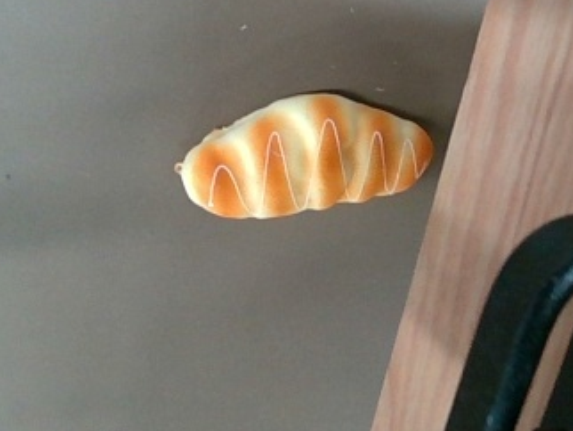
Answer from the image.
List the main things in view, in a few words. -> Bread-shaped item, wood-grain strip, black curved part
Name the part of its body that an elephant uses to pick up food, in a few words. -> Its trunk
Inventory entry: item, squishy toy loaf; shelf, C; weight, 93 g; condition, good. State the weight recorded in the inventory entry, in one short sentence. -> The recorded weight is 93 g.
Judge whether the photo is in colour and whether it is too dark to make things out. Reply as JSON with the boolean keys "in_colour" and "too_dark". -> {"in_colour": true, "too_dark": false}
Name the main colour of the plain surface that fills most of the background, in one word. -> Grey
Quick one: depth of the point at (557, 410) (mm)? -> 150
